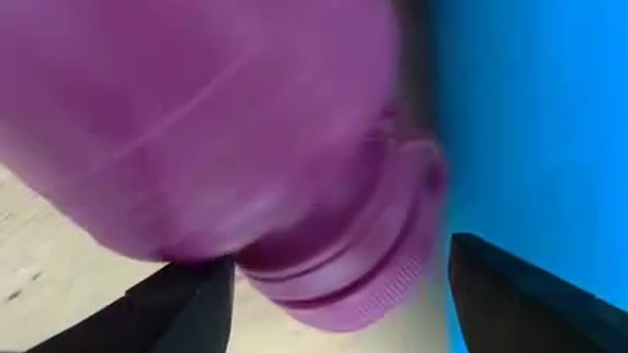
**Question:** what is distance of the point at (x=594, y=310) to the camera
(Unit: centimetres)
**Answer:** 7.3 centimetres.

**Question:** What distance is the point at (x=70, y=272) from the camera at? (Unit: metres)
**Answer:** Estimated at 0.164 metres.

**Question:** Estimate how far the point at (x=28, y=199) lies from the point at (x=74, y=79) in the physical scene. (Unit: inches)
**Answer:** Straight line: 3.6 inches.

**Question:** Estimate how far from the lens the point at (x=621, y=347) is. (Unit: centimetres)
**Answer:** Depth: 6.2 centimetres.

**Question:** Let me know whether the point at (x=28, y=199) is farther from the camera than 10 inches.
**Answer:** No.

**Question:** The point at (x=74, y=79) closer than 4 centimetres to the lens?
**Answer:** No.

